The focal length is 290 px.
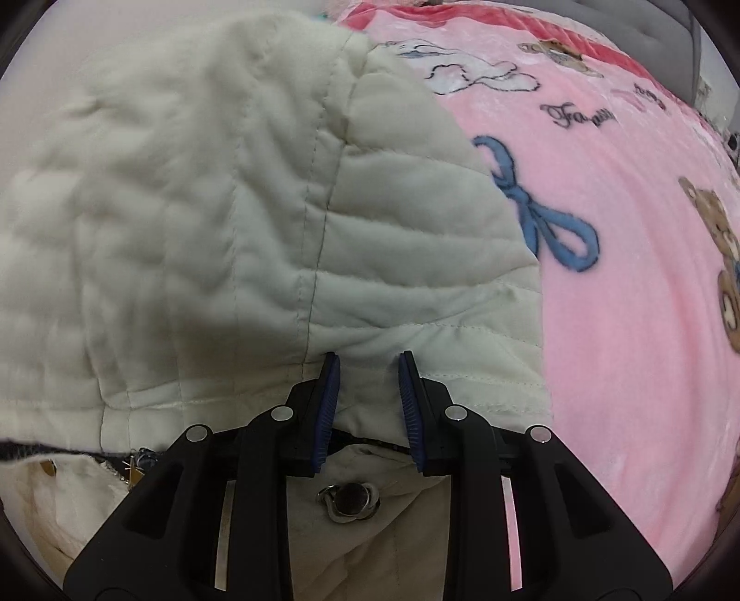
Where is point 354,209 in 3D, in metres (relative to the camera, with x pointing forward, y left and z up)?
(0.098, 0.005, 0.030)

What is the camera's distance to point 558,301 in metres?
0.131

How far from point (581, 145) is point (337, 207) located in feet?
0.851

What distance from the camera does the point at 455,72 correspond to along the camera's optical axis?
0.911ft

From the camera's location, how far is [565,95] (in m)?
0.239

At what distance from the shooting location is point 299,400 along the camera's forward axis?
0.080m

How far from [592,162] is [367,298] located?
9.71 inches

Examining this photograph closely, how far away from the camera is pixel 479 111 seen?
224 millimetres

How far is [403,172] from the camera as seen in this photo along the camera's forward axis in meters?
0.095

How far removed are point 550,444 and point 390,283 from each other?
3.11 inches

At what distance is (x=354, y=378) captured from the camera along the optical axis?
10.9cm

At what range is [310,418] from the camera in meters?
0.072

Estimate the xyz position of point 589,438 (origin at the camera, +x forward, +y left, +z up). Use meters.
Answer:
(0.097, -0.113, -0.075)

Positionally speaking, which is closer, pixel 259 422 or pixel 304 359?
pixel 259 422

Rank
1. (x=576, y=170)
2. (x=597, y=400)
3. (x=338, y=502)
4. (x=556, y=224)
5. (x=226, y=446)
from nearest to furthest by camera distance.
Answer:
(x=226, y=446), (x=338, y=502), (x=597, y=400), (x=556, y=224), (x=576, y=170)

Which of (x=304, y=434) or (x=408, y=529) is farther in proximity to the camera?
(x=408, y=529)

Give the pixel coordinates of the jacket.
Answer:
(231, 207)

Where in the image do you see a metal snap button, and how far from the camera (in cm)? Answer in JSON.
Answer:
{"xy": [348, 501], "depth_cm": 8.5}

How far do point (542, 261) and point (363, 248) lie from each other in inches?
4.34
